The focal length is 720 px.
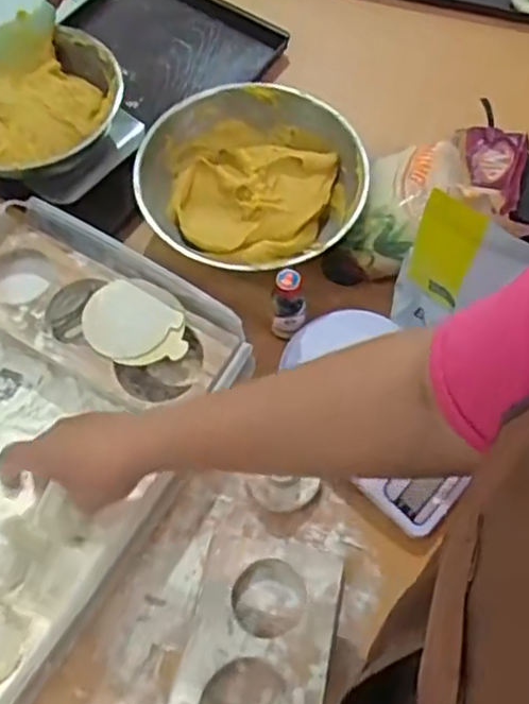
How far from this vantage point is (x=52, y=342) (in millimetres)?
652

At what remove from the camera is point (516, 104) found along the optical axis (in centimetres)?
106.9

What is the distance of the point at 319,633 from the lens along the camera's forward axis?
0.572m

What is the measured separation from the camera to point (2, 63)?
75.2 cm

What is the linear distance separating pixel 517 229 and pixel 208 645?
0.425 metres

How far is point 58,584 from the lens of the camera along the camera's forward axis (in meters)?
0.597

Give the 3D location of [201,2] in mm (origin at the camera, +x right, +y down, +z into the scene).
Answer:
(-80, -435, 867)

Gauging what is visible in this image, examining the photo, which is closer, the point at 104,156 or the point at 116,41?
the point at 104,156

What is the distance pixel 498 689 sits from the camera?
239mm

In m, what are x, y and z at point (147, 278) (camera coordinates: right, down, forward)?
(-0.110, -0.070, 0.681)

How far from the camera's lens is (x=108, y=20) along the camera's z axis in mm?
859

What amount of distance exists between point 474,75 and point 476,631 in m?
0.960

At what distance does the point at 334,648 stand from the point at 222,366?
0.792 feet

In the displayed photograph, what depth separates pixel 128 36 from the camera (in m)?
0.863

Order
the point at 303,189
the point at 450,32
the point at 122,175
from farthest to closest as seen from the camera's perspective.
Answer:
1. the point at 450,32
2. the point at 122,175
3. the point at 303,189

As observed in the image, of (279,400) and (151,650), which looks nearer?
(279,400)

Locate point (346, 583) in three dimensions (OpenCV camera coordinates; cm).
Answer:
(6.9, 18.9, 61.0)

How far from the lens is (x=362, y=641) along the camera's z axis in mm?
588

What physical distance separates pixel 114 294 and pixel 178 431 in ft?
0.662

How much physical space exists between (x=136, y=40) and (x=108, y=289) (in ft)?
1.243

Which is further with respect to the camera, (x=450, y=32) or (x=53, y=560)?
(x=450, y=32)

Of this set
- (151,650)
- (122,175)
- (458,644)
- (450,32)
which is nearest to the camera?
(458,644)

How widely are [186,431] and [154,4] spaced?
616 mm
